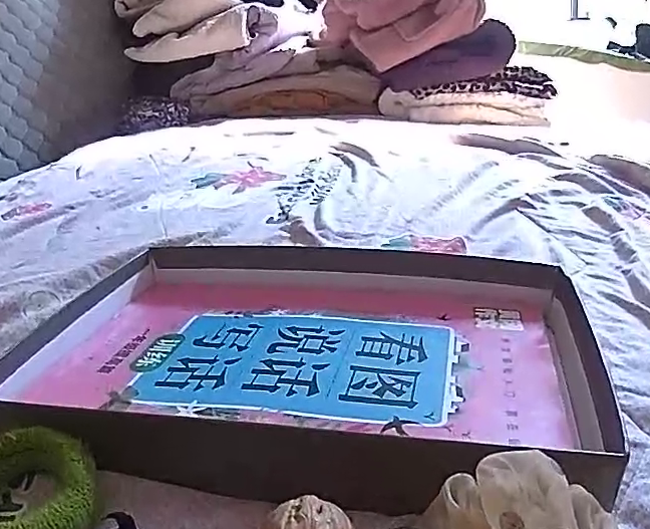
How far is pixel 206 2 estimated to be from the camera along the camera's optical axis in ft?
4.422

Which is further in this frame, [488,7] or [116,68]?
[116,68]

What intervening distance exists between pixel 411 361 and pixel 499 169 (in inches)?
19.50

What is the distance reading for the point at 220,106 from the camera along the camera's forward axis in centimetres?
141.7

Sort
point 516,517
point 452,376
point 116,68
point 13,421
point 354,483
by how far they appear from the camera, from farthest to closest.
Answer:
point 116,68
point 452,376
point 13,421
point 354,483
point 516,517

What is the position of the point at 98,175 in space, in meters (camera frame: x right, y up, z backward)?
(-0.316, 0.143, -0.843)

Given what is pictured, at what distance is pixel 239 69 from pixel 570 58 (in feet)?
6.274

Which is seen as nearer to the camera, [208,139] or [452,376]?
[452,376]

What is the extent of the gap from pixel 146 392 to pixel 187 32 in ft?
4.106

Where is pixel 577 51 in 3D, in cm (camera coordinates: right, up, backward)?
(115.9, 109.5, -267.4)

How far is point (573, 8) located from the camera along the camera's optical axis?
10.178 feet

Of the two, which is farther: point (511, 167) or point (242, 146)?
point (242, 146)

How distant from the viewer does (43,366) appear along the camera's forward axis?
33.1 centimetres

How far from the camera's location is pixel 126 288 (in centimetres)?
43.0

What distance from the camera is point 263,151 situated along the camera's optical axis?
0.889m

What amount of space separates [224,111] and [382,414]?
1240 millimetres

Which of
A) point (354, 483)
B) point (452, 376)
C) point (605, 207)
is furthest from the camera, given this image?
point (605, 207)

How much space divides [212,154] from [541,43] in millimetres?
2362

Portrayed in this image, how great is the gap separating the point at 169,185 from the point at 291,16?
89.7cm

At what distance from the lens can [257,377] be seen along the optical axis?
12.51 inches

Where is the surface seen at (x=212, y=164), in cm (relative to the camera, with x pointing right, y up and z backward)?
(-14.8, 14.0, -82.1)

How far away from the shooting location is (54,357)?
342 mm

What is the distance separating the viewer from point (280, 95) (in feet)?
4.533
